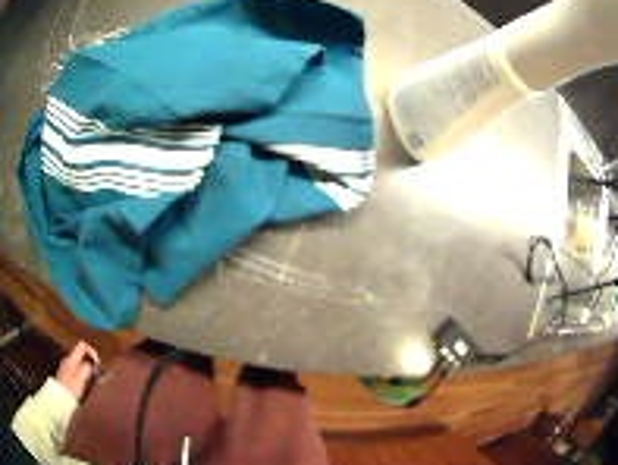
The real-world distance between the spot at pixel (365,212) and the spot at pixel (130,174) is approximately 0.22 m.
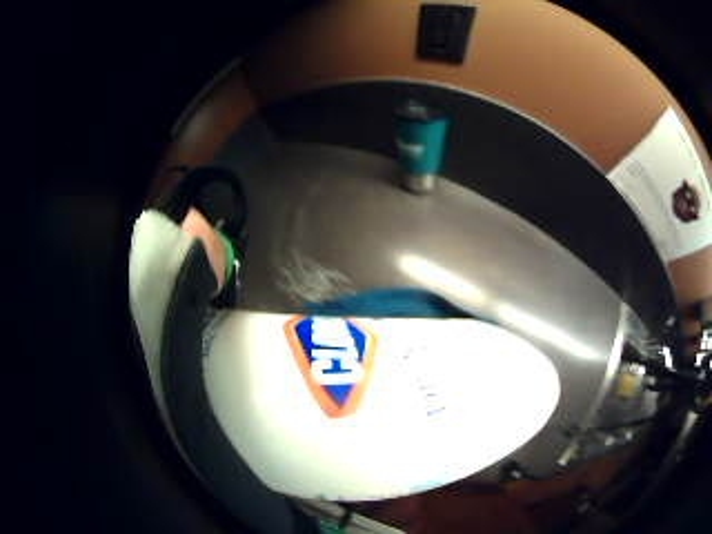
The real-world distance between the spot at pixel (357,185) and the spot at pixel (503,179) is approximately 0.33 m.
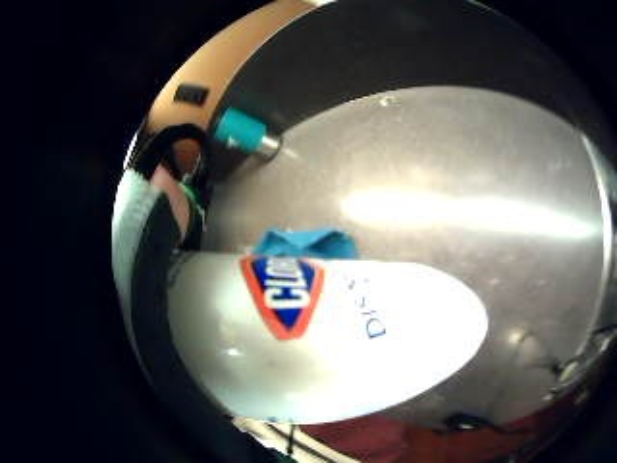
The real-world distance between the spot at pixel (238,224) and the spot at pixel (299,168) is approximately 0.26 m.
